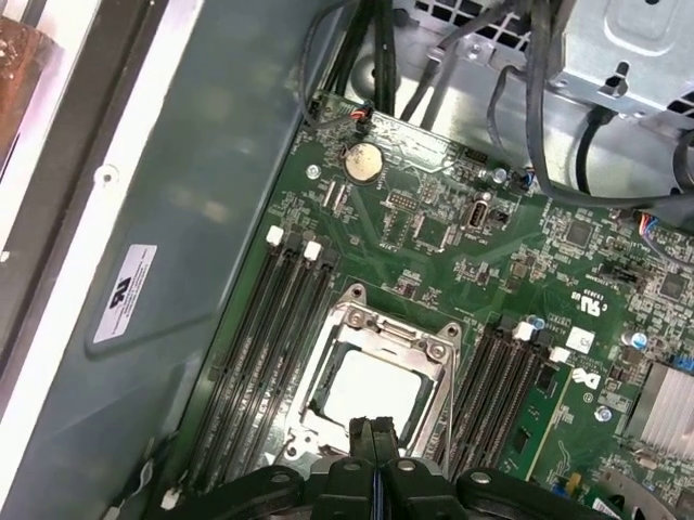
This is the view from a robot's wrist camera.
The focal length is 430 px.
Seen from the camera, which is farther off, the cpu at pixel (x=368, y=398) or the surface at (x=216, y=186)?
the cpu at pixel (x=368, y=398)

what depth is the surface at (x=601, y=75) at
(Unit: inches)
6.0 in

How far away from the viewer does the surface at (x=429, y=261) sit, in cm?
23.3 cm

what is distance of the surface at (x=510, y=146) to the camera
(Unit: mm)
245 mm

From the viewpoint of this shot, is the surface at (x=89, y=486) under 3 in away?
no

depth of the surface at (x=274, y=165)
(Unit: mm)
227 mm

